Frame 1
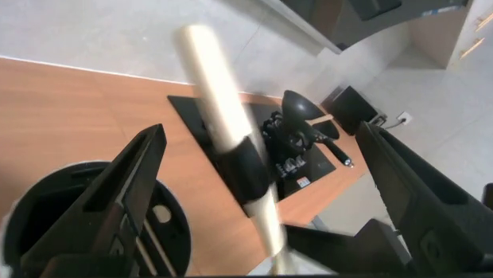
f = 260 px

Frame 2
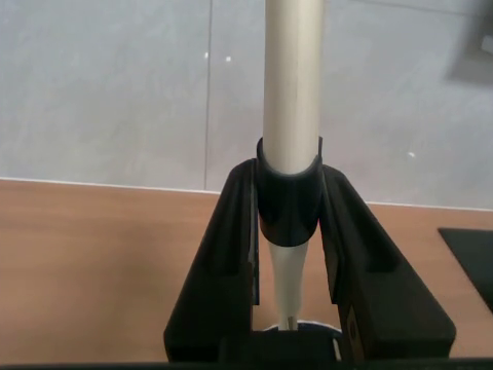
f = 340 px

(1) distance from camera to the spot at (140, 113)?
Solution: approx. 60.2 cm
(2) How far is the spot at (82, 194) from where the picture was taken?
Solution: approx. 63.6 cm
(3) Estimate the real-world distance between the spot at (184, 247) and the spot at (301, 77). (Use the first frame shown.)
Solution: approx. 117.2 cm
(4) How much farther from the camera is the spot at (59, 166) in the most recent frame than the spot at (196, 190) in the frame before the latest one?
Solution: 12.4 cm
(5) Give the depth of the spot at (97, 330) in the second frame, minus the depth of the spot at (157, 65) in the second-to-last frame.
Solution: -29.5 cm
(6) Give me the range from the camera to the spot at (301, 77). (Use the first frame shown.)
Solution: approx. 127.1 cm
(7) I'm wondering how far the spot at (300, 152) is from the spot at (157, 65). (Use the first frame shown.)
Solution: approx. 53.9 cm
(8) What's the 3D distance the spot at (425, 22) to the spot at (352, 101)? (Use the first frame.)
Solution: approx. 52.0 cm
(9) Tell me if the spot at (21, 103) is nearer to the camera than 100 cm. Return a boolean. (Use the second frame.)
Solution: true
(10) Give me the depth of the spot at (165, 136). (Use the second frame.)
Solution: approx. 63.1 cm
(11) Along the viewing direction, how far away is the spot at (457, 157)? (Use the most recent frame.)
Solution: approx. 67.8 cm
